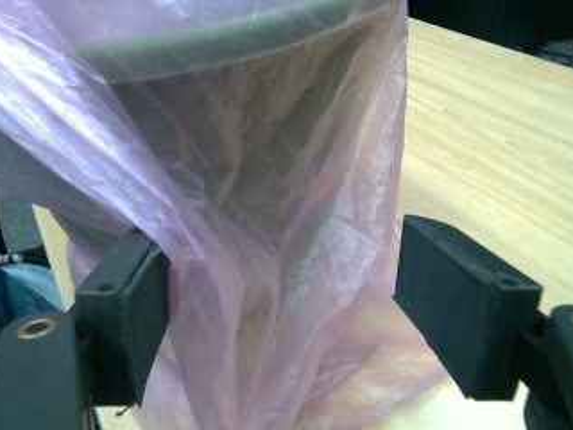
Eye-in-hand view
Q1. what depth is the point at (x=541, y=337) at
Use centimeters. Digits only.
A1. 7.2

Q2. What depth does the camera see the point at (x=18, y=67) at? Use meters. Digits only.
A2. 0.076

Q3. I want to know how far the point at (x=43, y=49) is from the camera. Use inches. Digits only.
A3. 3.0

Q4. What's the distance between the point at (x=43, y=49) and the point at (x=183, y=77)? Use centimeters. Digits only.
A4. 3.1

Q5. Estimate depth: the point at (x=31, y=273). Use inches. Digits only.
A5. 13.8

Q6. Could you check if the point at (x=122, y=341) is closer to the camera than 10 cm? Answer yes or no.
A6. Yes

